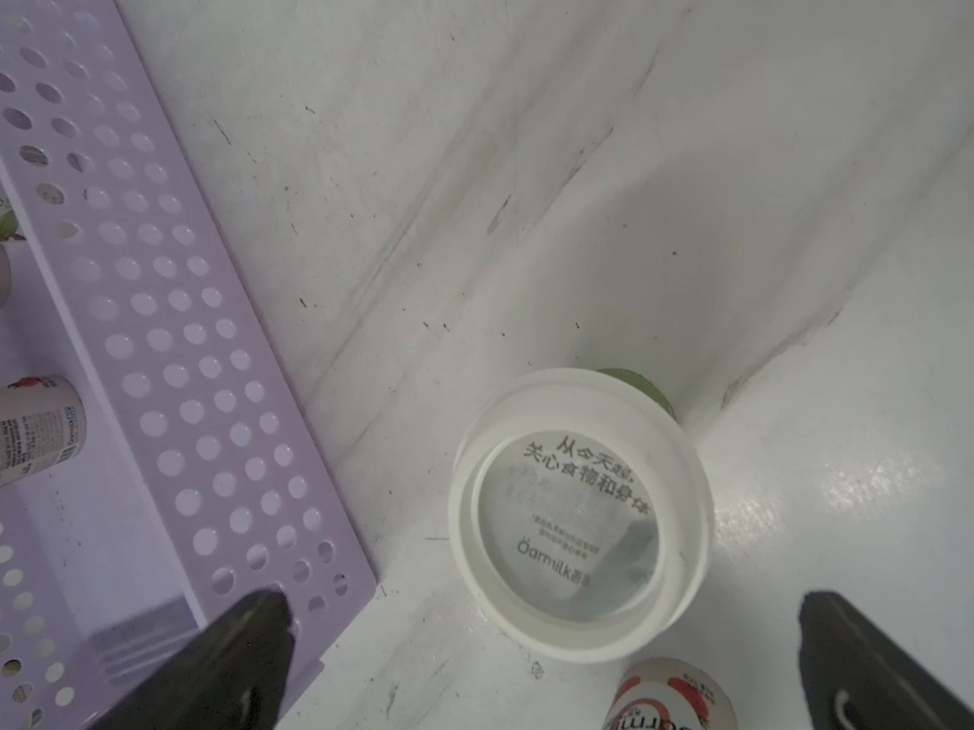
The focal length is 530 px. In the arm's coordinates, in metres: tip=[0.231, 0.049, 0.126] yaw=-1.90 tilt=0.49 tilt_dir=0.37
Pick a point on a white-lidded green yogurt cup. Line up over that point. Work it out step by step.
White-lidded green yogurt cup: at (577, 517)
Where the gripper would land: (603, 510)
Error right in the picture ≈ -0.007 m
Error up in the picture ≈ -0.004 m
Picture right, in the arm's axes = (cos(yaw), sin(yaw)) = (cos(-1.90), sin(-1.90)) = (-0.323, -0.946)
Picture up, in the arm's axes = (-sin(yaw), cos(yaw)) = (0.946, -0.323)
Move = error right × picture right + error up × picture up = -0.007 × (-0.323, -0.946) + (-0.004) × (0.946, -0.323) = (-0.002, 0.008) m
Goal = tip + move = (0.231, 0.049) + (-0.002, 0.008) = (0.229, 0.057) m
Distance to move = √((-0.002)² + 0.008²) = 0.008 m
Already lined up (within 0.02 m)? 0.008 < 0.02, so yes
